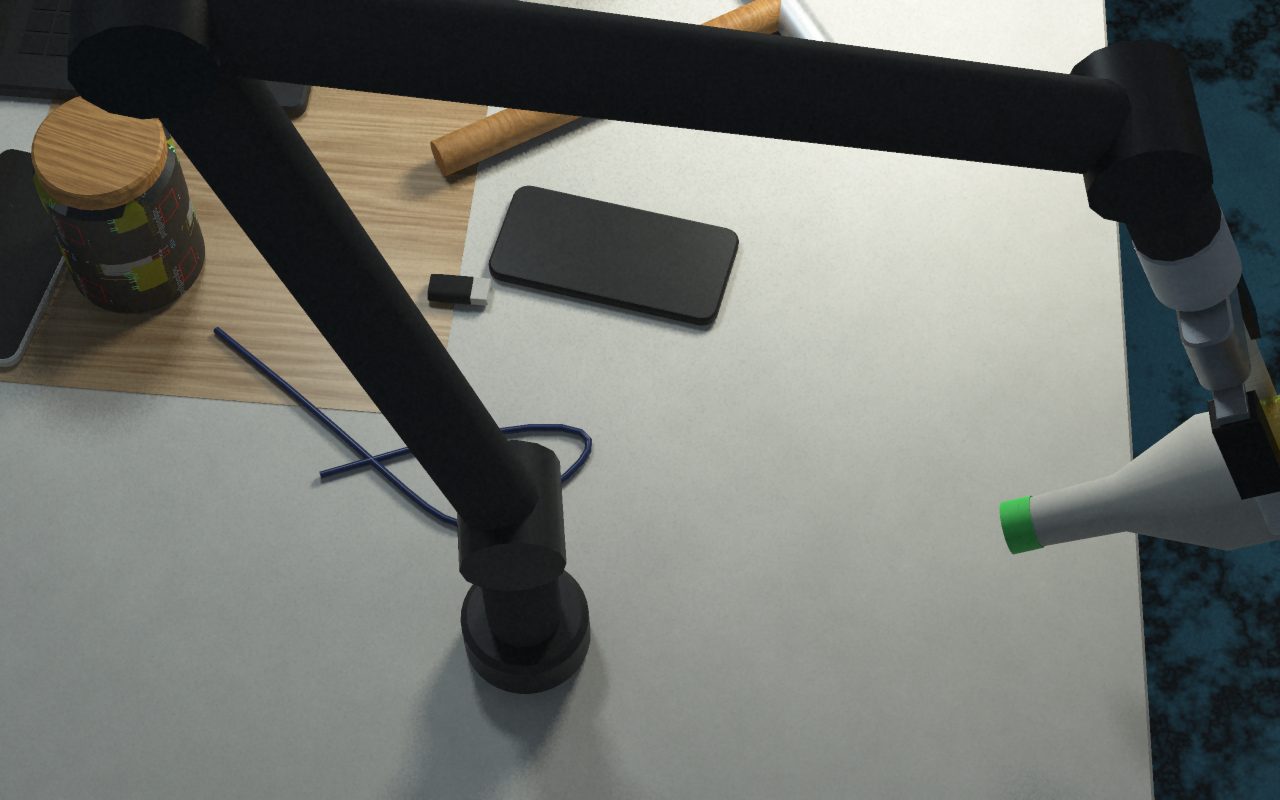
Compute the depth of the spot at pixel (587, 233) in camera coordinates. About 1.57 m
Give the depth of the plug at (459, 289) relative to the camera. About 1.55 m
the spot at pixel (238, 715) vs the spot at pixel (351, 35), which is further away The spot at pixel (238, 715)
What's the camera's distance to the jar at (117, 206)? About 1.45 m
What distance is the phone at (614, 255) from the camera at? About 1.56 m
